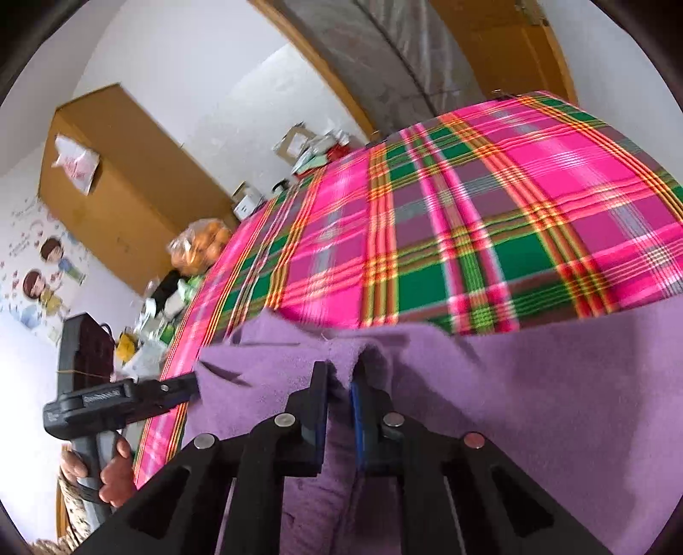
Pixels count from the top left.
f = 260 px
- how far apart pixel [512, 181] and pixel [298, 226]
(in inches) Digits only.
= 11.4
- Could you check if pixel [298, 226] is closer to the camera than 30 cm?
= nope
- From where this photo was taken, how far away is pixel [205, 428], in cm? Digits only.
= 18.7
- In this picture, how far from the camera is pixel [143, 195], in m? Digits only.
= 0.990
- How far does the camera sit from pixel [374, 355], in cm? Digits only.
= 12.8
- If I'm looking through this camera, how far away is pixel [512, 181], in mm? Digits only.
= 178
